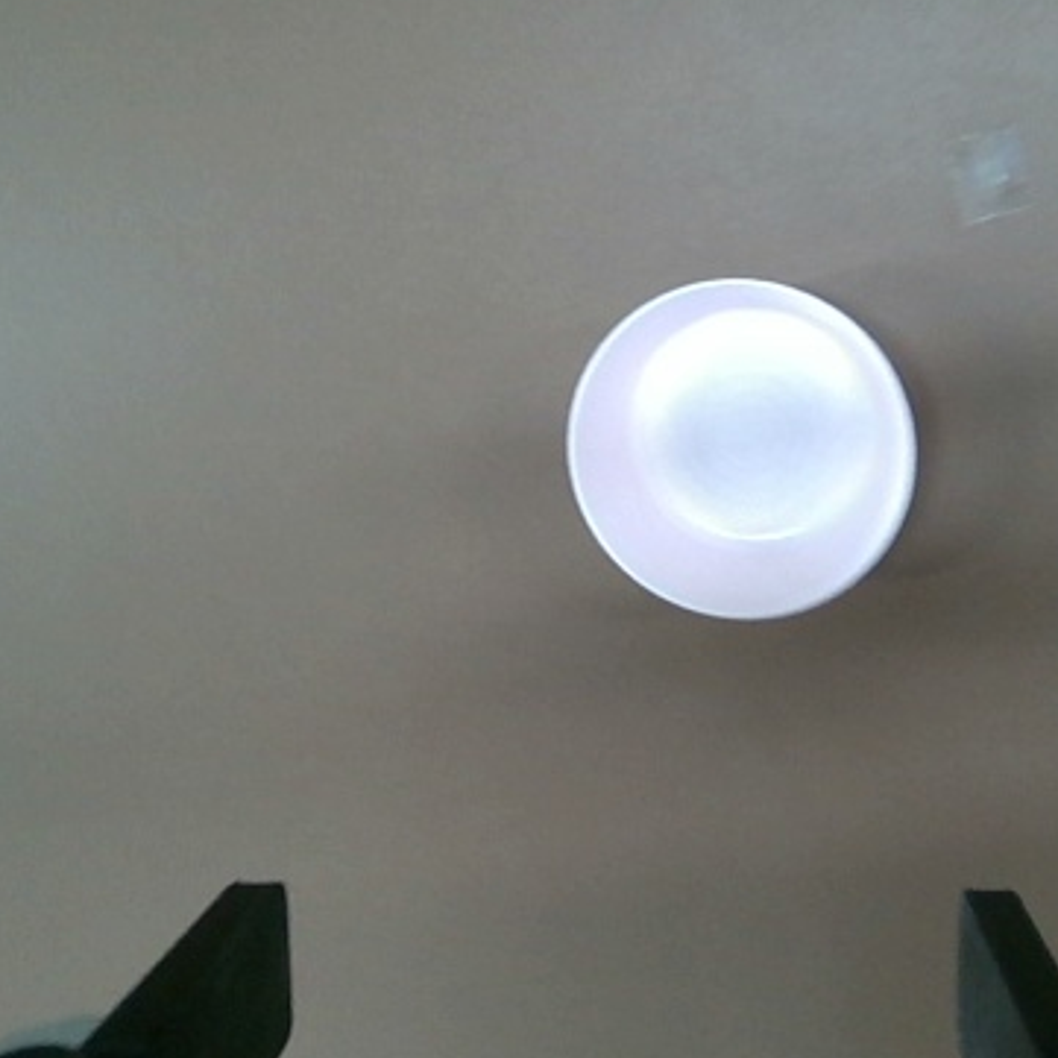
Hey, how wide's the pink bowl at (x=740, y=446) (centimeters)? A rough figure will do. 13 cm.
Checking: how far is the pink bowl at (x=740, y=446) from my camera right now (centimeters)? A rough figure will do. 43 cm.
